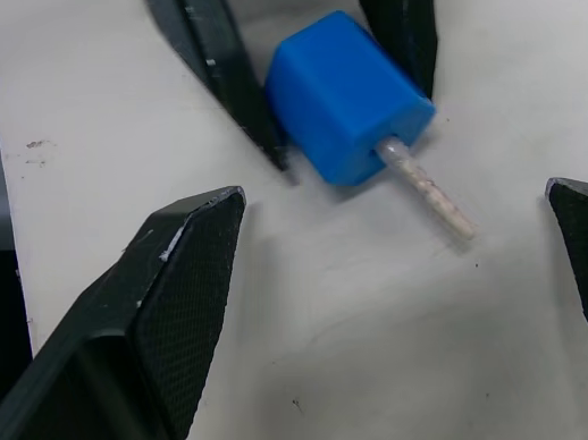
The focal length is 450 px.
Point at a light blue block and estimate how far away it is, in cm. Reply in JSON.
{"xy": [337, 93], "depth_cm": 9.8}
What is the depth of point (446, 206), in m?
0.10
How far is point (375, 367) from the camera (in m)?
0.10
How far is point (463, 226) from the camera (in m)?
0.10
